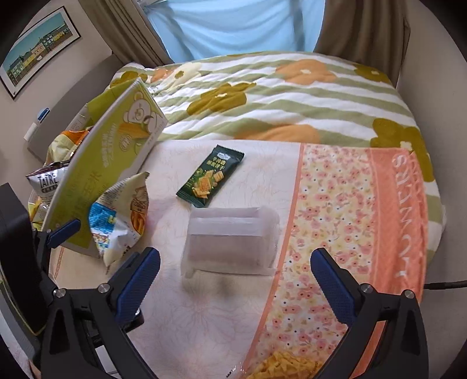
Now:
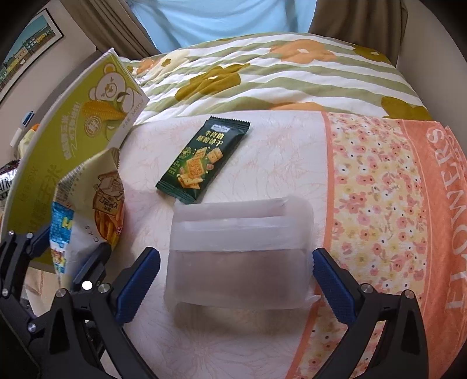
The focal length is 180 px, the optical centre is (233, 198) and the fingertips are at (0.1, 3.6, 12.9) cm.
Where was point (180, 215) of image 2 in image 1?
[195, 214]
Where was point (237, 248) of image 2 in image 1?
[228, 234]
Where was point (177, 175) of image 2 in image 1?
[192, 187]
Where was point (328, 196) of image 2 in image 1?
[291, 207]
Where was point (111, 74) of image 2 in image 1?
[139, 100]
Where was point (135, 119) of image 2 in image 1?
[157, 137]
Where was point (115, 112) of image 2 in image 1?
[142, 132]
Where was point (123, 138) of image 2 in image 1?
[148, 152]
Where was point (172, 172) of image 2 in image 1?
[188, 185]
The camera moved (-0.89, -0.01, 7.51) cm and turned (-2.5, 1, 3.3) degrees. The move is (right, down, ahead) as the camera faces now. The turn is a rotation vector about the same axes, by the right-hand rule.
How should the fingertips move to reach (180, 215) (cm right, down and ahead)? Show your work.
Same point in image 1: (195, 214)
Lens distortion: small
Corrected for the turn = (195, 214) rotated by (2.5, -1, -3.3) degrees = (193, 208)
Disparity in x = 193 - 180 = 13 px
Pixels from centre = 193 - 233 = -40 px
Depth = (focal length × move right - pixels from centre × move ahead) / disparity = (180 × (-0.89) - (-40) × 7.51) / 13 = (-160.2 - (-300.4)) / 13 = 140.2 / 13 = 10.8 cm
Right of the camera = (x - centre x) × depth / focal length = (180 - 233) × 10.8 / 180 = -3.2 cm
Down from the camera = (y - centre y) × depth / focal length = (215 - 198) × 10.8 / 180 = 1.0 cm
Offset = (right, down, depth) - fingertips = (-3.2, 1.0, 10.8) - (0.1, 3.6, 12.9) = (-3.3, -2.6, -2.1) cm
Between the fingers? no
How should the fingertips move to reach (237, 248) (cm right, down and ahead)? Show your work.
Same point in image 1: (228, 234)
Lens distortion: small
Corrected for the turn = (228, 234) rotated by (2.5, -1, -3.3) degrees = (227, 226)
Disparity in y = 226 - 248 = -22 px
Pixels from centre = 226 - 198 = 28 px
Depth = (focal length × move down - pixels from centre × move ahead) / disparity = (180 × (-0.01) - 28 × 7.51) / (-22) = (-1.8 - 210.28) / (-22) = -212.08 / (-22) = 9.6 cm
Right of the camera = (x - centre x) × depth / focal length = (237 - 233) × 9.6 / 180 = 0.2 cm
Down from the camera = (y - centre y) × depth / focal length = (248 - 198) × 9.6 / 180 = 2.7 cm
Offset = (right, down, depth) - fingertips = (0.2, 2.7, 9.6) - (0.1, 3.6, 12.9) = (0.1, -0.9, -3.3) cm
Between the fingers? maybe
